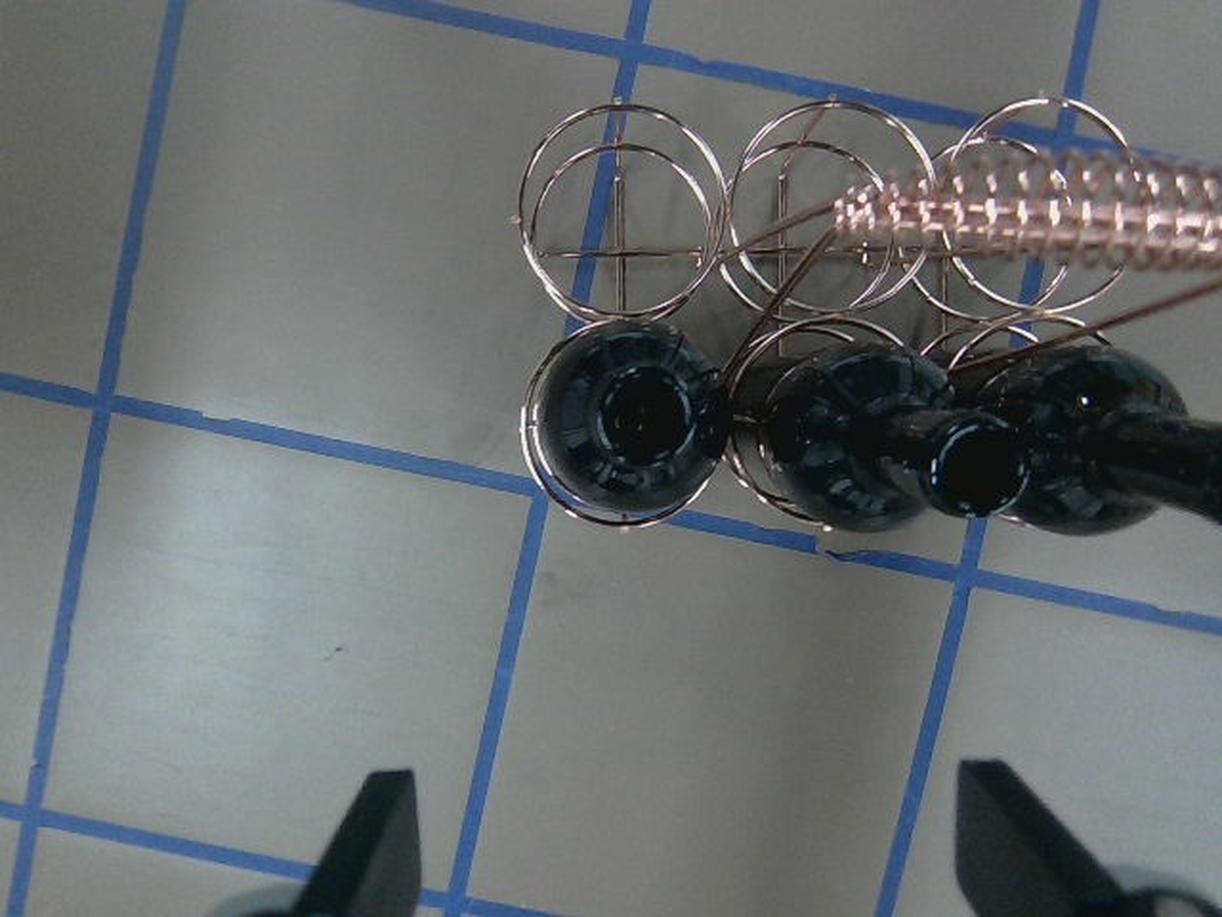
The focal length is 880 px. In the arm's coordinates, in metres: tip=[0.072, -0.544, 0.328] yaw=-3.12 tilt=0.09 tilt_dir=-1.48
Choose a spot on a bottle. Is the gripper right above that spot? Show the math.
Bottle: pixel (1114, 438)
Going straight down, the gripper lands at: (643, 561)
Error right in the picture ≈ 0.149 m
Error up in the picture ≈ 0.063 m
Picture right, in the arm's axes = (cos(yaw), sin(yaw)) = (cos(-3.12), sin(-3.12)) = (-1.000, -0.022)
Picture up, in the arm's axes = (-sin(yaw), cos(yaw)) = (0.022, -1.000)
Move = error right × picture right + error up × picture up = 0.149 × (-1.000, -0.022) + 0.063 × (0.022, -1.000) = (-0.148, -0.066) m
Goal = tip + move = (0.072, -0.544) + (-0.148, -0.066) = (-0.076, -0.610) m
Distance to move = √((-0.148)² + (-0.066)²) = 0.162 m
Lined up (within 0.02 m)? 0.162 ≥ 0.02, so no
